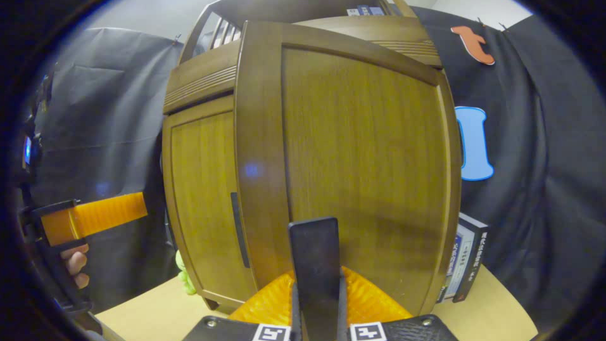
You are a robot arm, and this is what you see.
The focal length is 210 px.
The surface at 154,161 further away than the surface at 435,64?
Yes
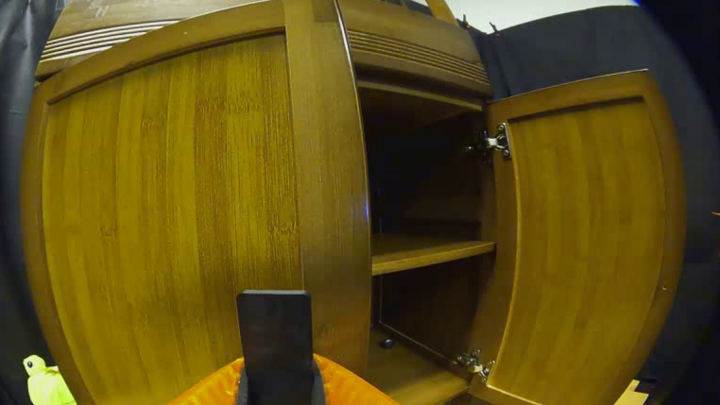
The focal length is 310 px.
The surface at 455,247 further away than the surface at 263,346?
Yes
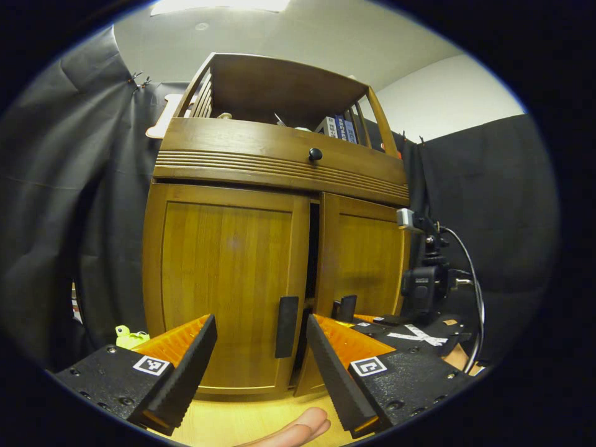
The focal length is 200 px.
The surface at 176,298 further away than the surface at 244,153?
No
